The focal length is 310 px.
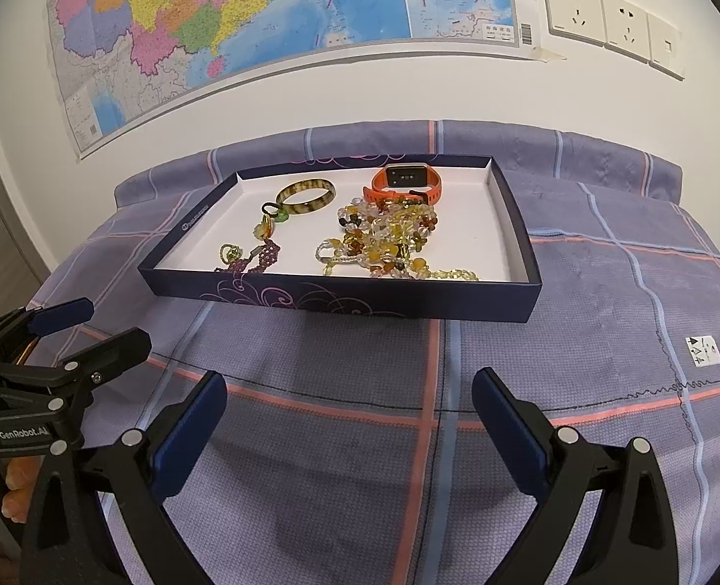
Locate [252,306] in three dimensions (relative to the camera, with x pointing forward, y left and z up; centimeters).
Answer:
(20.6, 7.6, -1.0)

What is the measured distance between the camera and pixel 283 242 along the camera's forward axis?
25.5 cm

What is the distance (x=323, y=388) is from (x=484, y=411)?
87mm

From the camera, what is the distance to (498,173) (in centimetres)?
24.4

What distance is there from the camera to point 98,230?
386 millimetres

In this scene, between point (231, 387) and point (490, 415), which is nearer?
point (490, 415)

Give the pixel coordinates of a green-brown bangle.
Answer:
[306,196]

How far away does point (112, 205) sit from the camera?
562 mm

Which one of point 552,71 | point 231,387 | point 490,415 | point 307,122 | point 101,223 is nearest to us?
point 490,415

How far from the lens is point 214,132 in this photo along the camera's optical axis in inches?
15.87

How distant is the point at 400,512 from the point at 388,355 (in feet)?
0.28

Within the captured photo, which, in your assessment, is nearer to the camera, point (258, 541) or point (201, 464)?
point (258, 541)

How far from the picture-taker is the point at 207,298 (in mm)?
214

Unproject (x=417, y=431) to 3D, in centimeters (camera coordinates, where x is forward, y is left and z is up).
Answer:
(13.0, -2.7, -6.5)

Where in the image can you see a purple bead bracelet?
[259,259]

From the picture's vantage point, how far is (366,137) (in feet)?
1.17

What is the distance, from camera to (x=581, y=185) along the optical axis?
25.8cm

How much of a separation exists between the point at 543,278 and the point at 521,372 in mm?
81

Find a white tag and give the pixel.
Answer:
(703, 351)

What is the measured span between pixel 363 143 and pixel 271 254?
21.5cm

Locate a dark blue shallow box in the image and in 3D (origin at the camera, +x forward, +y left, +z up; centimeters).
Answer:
(345,304), at (18.2, 0.9, -0.7)

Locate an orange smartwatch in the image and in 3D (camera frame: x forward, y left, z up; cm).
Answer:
(407,181), at (28.9, -4.8, 11.0)
